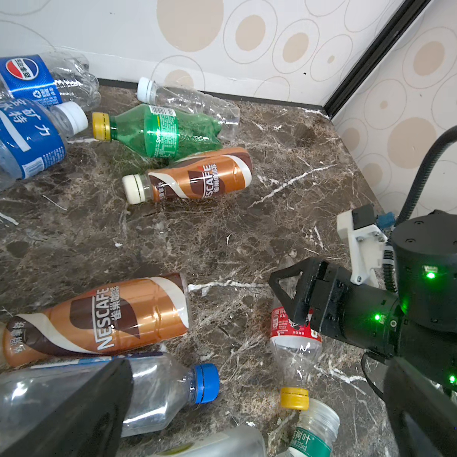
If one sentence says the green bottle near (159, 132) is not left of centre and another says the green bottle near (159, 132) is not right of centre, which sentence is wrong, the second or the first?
The first
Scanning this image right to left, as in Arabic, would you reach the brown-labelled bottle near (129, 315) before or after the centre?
After
